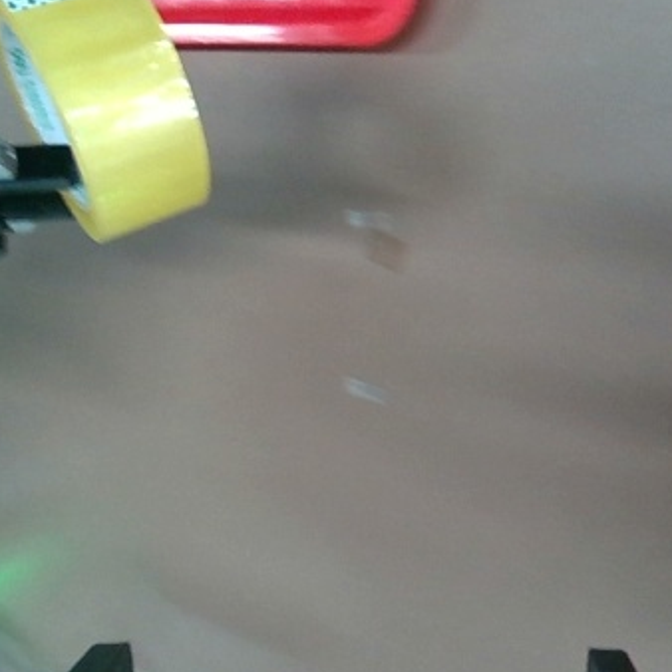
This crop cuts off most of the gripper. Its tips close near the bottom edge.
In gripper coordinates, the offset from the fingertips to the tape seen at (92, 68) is 14.1 centimetres left, 18.5 centimetres up and 22.1 centimetres forward.
